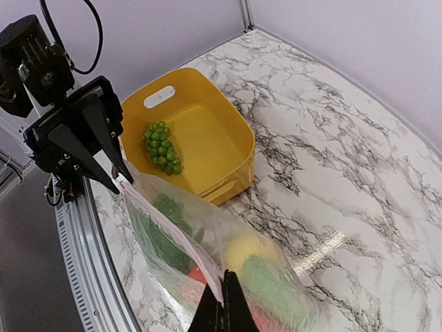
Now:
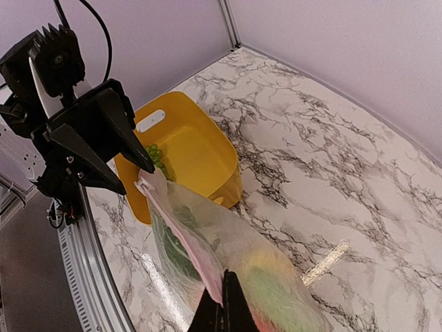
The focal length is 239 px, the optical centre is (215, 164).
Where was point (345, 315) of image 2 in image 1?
[352, 309]
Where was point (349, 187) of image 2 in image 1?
[361, 180]
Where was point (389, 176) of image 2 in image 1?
[401, 171]
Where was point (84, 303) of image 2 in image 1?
[81, 285]
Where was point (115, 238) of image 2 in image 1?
[116, 219]
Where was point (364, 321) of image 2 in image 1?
[370, 317]
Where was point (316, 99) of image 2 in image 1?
[331, 87]
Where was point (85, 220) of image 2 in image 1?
[84, 198]
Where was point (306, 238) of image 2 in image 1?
[318, 229]
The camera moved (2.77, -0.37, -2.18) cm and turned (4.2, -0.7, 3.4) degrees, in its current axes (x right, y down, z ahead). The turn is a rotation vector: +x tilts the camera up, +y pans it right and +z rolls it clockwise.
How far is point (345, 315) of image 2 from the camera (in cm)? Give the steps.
In image 1: (352, 309)
Lens distortion: too large to triangulate
Depth ≈ 29.4 cm
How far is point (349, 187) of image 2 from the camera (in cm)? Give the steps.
In image 1: (361, 180)
Lens distortion: too large to triangulate
Depth ≈ 41.4 cm
